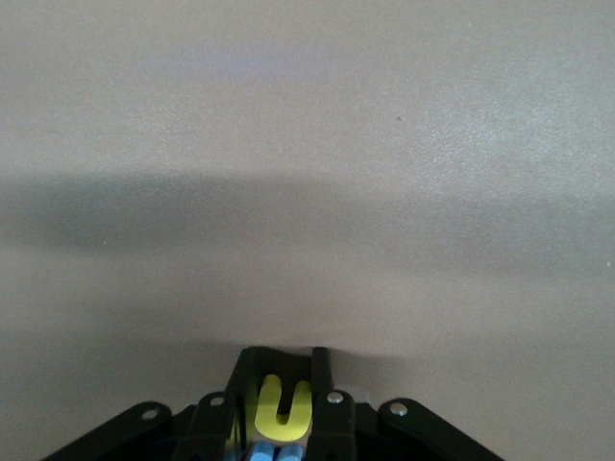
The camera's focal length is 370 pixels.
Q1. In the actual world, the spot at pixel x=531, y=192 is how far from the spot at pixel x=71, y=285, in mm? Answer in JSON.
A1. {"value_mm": 196}

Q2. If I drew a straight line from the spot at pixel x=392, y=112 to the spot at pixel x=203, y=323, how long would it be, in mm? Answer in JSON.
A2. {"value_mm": 117}

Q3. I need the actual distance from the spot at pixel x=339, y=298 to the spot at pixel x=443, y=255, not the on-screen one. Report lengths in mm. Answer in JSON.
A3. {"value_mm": 45}

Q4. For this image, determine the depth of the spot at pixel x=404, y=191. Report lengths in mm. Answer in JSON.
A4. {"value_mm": 147}

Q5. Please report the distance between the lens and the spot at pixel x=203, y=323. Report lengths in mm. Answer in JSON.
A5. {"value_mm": 160}

